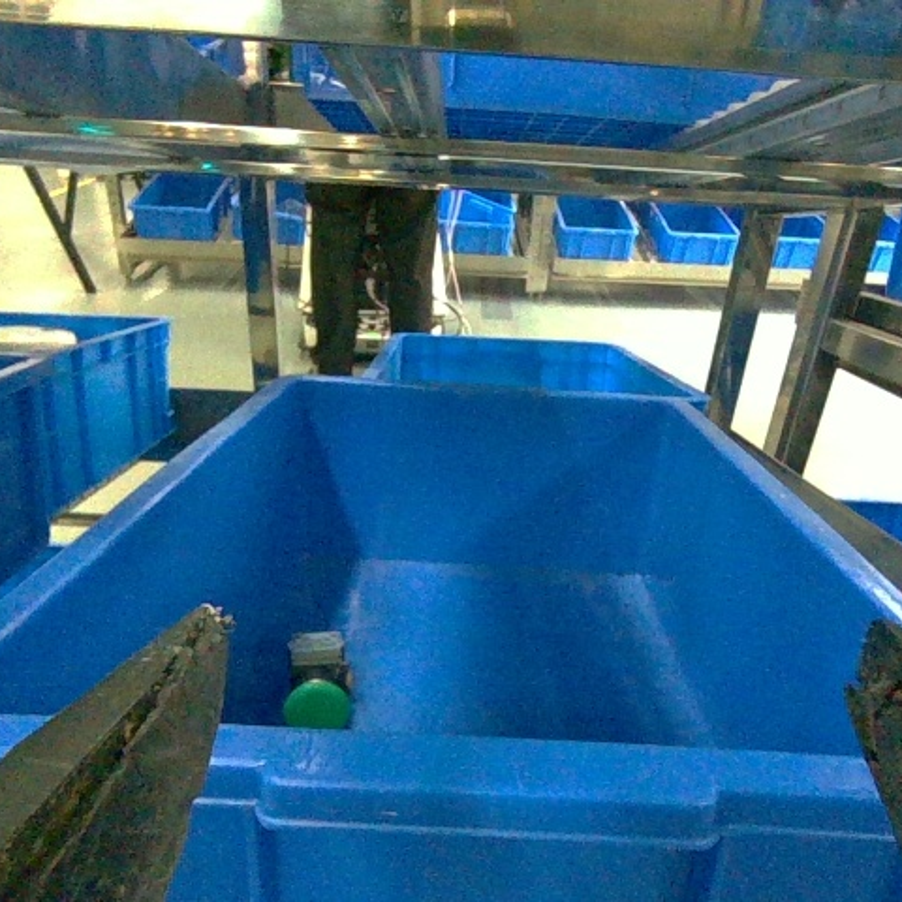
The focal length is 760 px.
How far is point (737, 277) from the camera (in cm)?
99.7
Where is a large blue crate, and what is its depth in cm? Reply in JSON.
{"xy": [572, 696], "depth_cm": 53.1}
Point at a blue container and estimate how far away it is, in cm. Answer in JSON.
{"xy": [412, 357], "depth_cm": 104.5}
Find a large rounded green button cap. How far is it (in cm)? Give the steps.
Position in the image: (316, 705)
Endpoints: (284, 703), (350, 703)
Span in pixels = 350 - 284 = 66 px
Real span ≈ 4.0 cm
Depth = focal length * real span / span in pixels = 760 * 4.0 / 66 = 46.1 cm
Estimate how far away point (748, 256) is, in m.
0.978
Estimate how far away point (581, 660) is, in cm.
57.0
